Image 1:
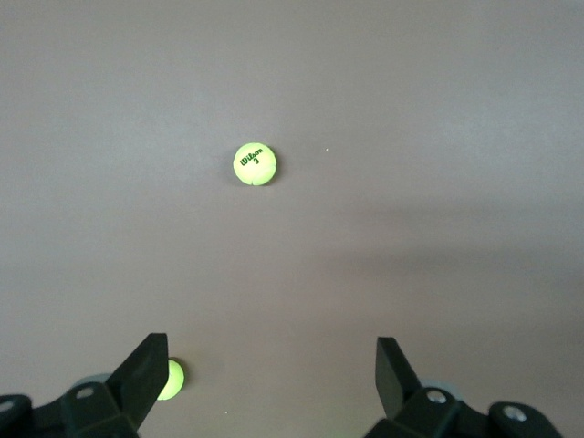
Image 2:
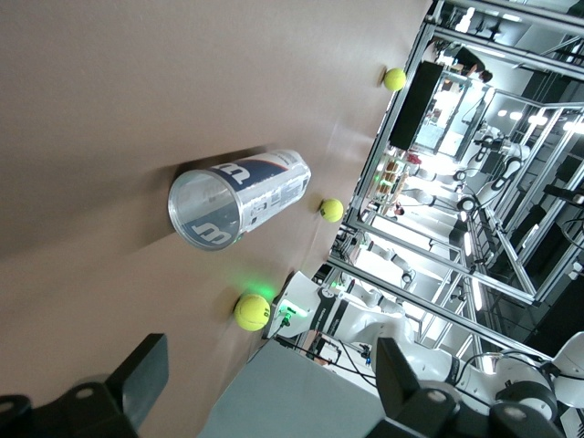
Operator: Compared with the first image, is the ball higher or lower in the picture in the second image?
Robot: lower
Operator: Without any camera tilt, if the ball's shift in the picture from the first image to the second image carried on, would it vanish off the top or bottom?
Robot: bottom
